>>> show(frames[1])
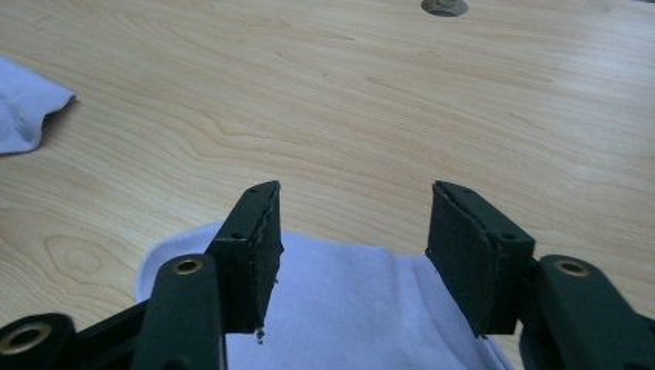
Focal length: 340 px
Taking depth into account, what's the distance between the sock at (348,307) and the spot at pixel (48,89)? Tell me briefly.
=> Approximately 29 cm.
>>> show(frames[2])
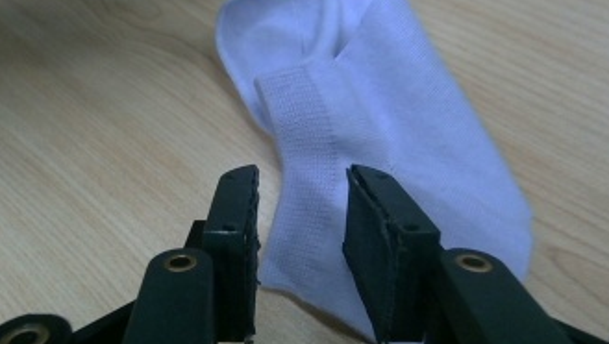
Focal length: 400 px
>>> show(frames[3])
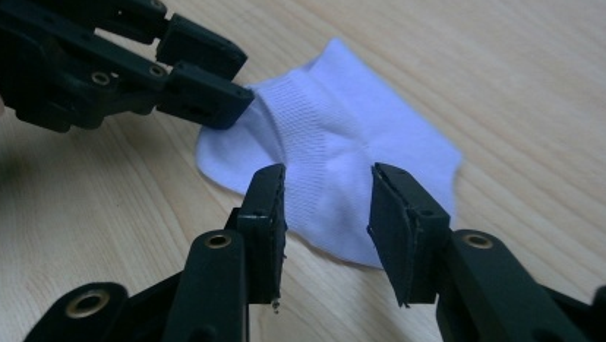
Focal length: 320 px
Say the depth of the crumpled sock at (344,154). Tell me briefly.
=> That's 12 cm.
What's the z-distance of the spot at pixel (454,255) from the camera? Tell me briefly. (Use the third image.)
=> Looks like 6 cm.
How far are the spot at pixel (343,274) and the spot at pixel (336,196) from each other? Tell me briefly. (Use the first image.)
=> About 5 cm, straight-line.
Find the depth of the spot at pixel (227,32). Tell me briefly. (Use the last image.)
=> The camera is 21 cm from the spot at pixel (227,32).
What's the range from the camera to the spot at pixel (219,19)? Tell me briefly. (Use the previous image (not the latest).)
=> It's about 15 cm away.
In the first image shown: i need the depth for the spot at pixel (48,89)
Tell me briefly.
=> Depth: 27 cm.
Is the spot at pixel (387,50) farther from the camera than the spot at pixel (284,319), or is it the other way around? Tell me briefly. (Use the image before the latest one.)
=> Farther: the spot at pixel (387,50)
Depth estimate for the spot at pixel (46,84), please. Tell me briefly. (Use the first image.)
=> Estimated at 27 cm.
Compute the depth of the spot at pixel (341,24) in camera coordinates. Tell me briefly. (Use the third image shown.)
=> The camera is 20 cm from the spot at pixel (341,24).
